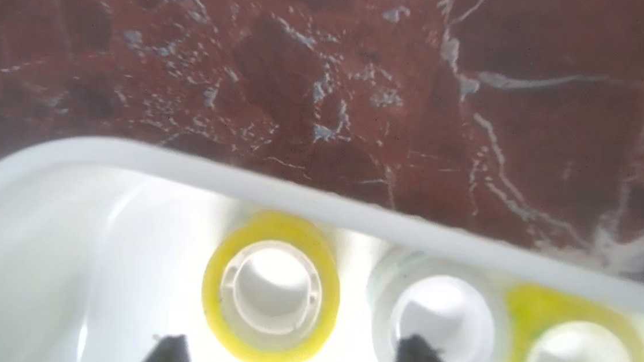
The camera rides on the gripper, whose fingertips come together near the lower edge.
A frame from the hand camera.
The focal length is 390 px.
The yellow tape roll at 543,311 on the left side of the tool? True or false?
False.

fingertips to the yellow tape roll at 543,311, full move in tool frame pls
Right by 8.5 cm, down by 2.2 cm and forward by 3.2 cm.

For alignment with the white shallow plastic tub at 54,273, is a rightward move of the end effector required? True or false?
False.

